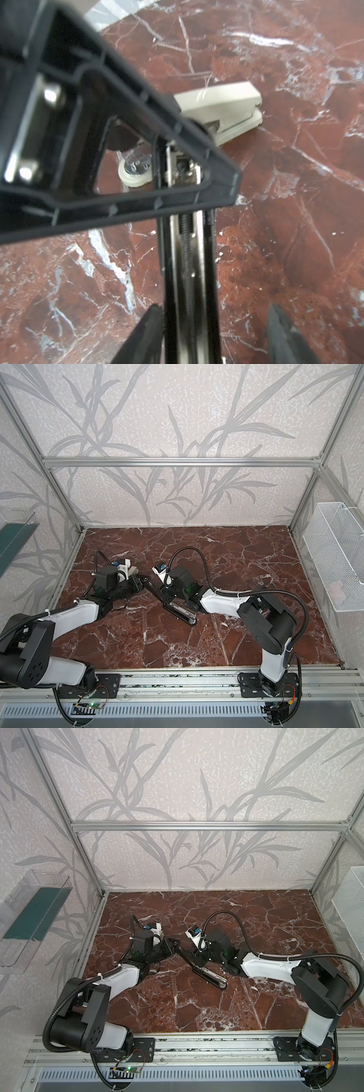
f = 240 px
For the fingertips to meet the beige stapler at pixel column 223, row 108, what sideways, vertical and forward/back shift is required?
13mm right, 43mm up, 158mm forward
